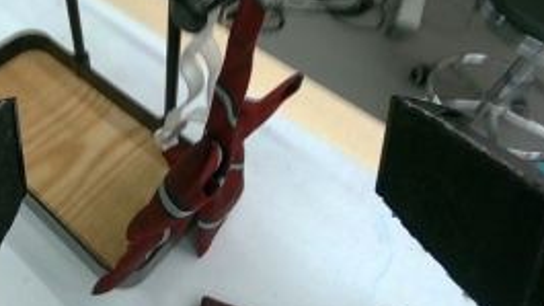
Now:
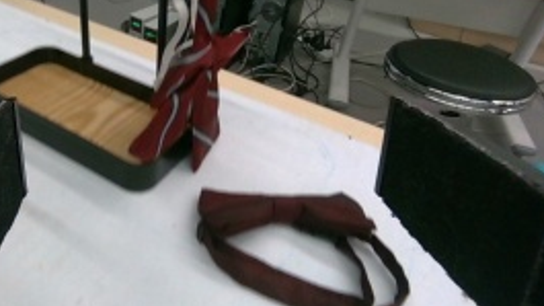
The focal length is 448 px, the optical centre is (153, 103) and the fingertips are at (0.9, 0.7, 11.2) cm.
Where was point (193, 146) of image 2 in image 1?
[199, 237]
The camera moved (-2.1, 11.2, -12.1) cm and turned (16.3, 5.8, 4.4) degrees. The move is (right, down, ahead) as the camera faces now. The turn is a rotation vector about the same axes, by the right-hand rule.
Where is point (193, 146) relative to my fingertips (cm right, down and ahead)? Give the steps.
In image 1: (199, 237)
Lens distortion: small
Corrected for the turn = (199, 237) rotated by (-16.3, -5.8, -4.4) degrees = (173, 389)
Shift in y = 389 - 146 = 243 px
Pixels from centre = 389 - 103 = 286 px
Depth = (focal length × move down - pixels from centre × move ahead) / shift = (448 × 11.2 - 286 × (-12.1)) / 243 = (5017.6 - (-3460.6)) / 243 = 8478.2 / 243 = 34.9 cm
Right of the camera = (x - centre x) × depth / focal length = (193 - 153) × 34.9 / 448 = 3.1 cm
Down from the camera = (y - centre y) × depth / focal length = (146 - 103) × 34.9 / 448 = 3.3 cm
Offset = (right, down, depth) - fingertips = (3.1, 3.3, 34.9) - (0.9, 0.7, 11.2) = (2.2, 2.6, 23.7) cm
Between the fingers? no
